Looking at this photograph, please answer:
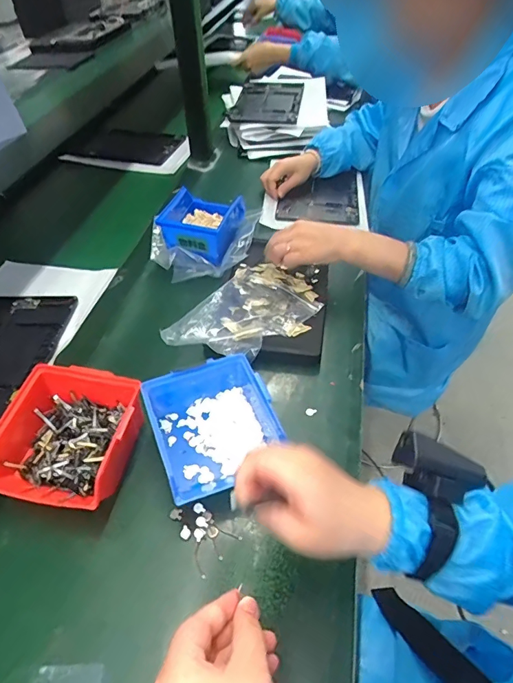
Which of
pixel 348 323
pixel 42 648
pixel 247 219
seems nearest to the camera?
pixel 42 648

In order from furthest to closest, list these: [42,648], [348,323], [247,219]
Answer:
1. [247,219]
2. [348,323]
3. [42,648]

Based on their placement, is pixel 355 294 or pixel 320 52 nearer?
pixel 355 294

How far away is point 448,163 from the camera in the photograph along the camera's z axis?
62.5 cm

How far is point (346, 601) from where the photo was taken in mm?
387

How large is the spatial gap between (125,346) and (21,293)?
7.91 inches

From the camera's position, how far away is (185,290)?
2.201ft

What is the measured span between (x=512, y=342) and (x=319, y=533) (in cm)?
140.3

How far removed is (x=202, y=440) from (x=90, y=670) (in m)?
0.22

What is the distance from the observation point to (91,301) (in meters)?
0.64

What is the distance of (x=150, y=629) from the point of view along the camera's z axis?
1.204ft

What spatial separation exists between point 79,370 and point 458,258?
487 mm

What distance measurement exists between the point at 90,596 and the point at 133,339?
0.32 meters

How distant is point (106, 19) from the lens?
5.701 feet

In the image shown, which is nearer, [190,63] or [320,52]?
[190,63]

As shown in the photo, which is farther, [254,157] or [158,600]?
[254,157]

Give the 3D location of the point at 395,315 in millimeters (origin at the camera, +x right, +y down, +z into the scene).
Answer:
(270, -50, 834)

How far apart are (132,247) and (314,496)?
0.57 m

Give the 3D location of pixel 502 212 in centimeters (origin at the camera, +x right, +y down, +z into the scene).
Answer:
(30.8, -16.1, 53.9)

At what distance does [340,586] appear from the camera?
39.4 centimetres

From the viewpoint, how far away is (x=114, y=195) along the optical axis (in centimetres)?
92.7

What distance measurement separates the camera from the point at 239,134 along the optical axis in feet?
3.21

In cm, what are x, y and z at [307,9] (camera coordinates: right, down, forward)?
(16.6, -109.2, 141.6)
